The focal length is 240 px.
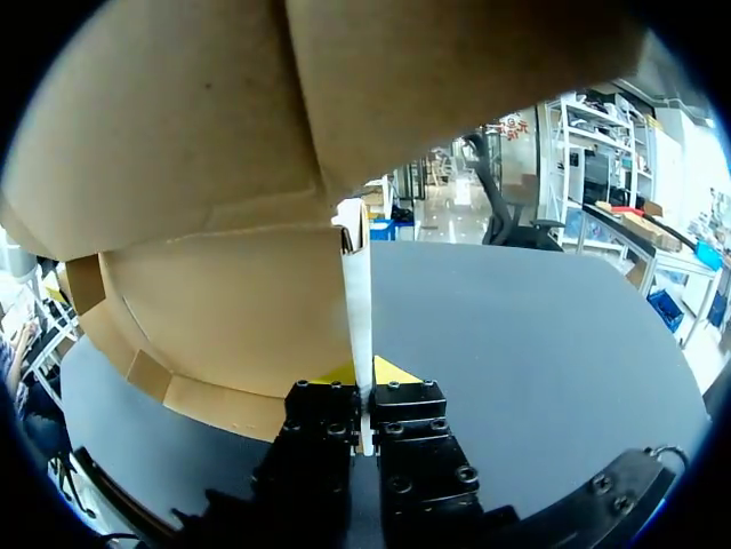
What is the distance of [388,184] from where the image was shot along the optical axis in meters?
2.454

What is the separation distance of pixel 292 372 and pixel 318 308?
2.16 inches

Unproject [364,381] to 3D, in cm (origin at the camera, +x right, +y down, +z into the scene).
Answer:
(-0.1, 4.1, 8.8)

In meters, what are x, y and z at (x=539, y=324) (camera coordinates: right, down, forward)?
(0.211, 0.060, 0.237)

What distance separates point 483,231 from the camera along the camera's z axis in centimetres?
269.6

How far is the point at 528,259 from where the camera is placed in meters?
0.395

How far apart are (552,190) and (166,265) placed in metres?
3.171

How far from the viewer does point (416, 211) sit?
2.699 m

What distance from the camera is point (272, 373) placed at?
0.424ft

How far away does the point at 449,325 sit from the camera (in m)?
0.265

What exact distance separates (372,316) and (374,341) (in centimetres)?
4.7

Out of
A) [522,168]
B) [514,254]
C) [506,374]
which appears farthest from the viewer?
[522,168]

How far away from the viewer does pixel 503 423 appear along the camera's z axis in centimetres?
14.3

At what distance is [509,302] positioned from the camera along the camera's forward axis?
28.6 cm

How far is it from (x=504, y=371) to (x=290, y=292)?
20.6 centimetres

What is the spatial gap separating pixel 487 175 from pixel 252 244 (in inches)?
59.54

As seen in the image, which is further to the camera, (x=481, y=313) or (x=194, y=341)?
(x=481, y=313)

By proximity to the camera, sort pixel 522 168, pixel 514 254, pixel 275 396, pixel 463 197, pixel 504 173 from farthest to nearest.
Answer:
1. pixel 463 197
2. pixel 504 173
3. pixel 522 168
4. pixel 514 254
5. pixel 275 396

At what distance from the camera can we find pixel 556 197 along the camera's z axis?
2.016m

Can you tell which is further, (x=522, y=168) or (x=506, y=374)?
(x=522, y=168)

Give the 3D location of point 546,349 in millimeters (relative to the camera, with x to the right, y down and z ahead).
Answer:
(194, 81, 200)

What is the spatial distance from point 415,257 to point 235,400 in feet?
1.247

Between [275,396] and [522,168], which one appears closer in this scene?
[275,396]
